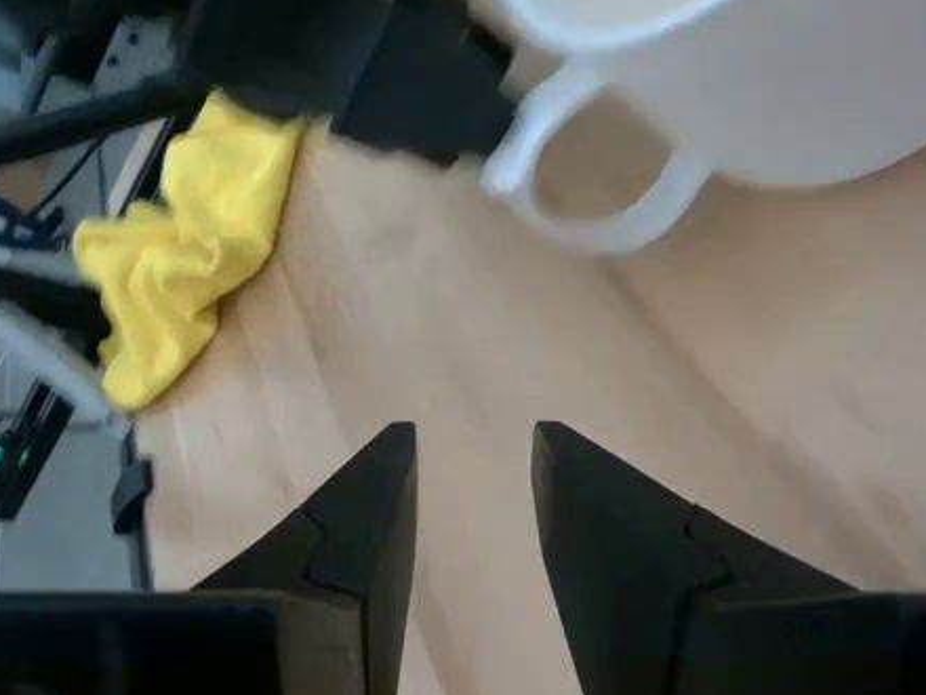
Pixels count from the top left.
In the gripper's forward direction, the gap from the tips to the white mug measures 38 mm.
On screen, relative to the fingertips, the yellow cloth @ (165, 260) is higher.
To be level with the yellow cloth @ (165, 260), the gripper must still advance 285 mm.
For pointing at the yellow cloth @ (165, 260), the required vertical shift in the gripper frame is down.
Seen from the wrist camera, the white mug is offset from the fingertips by 64 mm right.
